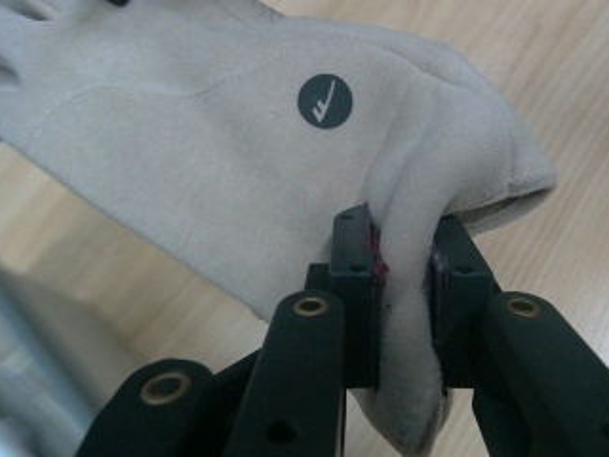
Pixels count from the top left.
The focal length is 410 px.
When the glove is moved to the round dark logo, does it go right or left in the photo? right
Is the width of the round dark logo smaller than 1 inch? yes
